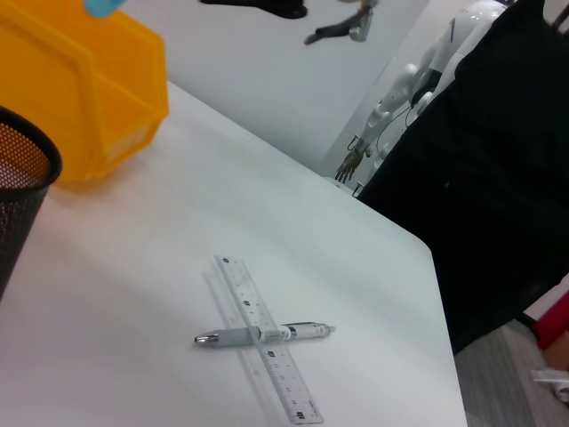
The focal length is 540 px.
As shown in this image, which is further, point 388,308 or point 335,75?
point 335,75

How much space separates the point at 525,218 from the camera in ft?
3.035

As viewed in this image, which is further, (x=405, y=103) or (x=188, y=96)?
(x=405, y=103)

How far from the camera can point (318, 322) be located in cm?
47.8

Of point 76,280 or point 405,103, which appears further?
point 405,103

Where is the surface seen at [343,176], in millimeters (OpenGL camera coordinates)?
(297, 177, -2464)

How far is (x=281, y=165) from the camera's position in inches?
29.27

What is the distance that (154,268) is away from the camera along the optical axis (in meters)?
0.418

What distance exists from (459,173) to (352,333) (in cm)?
53.9

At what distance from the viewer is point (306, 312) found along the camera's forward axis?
1.574ft

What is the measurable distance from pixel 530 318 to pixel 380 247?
2.538m

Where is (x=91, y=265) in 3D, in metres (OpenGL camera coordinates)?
(-0.132, -0.035, -0.384)

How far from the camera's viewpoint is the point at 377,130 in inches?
90.41

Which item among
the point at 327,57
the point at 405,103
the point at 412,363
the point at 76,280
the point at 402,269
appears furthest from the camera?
the point at 405,103

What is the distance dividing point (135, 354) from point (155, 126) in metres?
0.242

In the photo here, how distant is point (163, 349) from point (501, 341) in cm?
242.6

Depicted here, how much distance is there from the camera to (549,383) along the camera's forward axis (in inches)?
92.41

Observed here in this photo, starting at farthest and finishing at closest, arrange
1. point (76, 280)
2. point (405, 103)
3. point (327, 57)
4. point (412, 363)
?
point (405, 103) > point (327, 57) > point (412, 363) > point (76, 280)

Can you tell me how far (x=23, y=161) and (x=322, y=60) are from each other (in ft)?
1.814

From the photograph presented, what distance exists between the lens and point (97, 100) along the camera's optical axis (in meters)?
0.390

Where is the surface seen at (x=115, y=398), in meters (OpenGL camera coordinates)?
(-0.091, -0.103, -0.306)

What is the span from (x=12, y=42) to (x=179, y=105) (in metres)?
0.349

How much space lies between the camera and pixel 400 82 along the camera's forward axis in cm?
221.3
